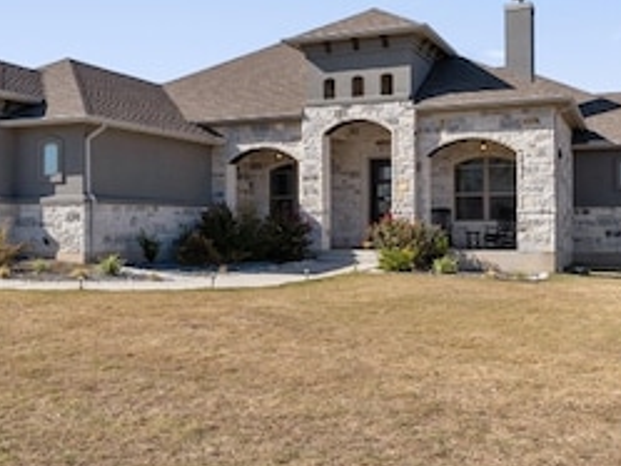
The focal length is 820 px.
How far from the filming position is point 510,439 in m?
6.47

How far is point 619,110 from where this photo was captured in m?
26.7

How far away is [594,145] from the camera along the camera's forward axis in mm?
24751

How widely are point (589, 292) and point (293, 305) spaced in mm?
6560

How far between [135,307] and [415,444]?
8.06m

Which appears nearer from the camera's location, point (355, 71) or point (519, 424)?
point (519, 424)

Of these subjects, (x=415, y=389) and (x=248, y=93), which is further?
(x=248, y=93)

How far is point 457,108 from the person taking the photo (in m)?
21.2

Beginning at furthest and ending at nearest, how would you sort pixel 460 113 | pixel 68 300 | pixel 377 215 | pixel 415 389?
pixel 377 215 → pixel 460 113 → pixel 68 300 → pixel 415 389

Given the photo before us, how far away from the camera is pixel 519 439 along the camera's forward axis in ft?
21.2

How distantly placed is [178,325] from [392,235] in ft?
31.9

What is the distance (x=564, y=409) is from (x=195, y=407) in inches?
130

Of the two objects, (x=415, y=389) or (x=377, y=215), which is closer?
(x=415, y=389)

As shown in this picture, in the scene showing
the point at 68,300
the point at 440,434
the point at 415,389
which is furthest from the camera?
the point at 68,300

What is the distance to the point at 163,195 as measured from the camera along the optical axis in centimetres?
2252

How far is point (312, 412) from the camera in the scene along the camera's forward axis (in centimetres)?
718

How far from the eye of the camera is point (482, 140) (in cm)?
2193

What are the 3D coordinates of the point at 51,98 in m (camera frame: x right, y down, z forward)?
(-6.74, -3.51, 21.19)

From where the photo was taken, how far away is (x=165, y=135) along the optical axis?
21844 millimetres

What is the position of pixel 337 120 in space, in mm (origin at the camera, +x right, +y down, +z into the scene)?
(748, -3091, 22505)

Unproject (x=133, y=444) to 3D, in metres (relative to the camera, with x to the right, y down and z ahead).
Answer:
(-1.32, 1.57, 6.13)

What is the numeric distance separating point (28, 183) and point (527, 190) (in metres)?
12.7

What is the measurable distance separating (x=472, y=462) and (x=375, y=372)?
303cm
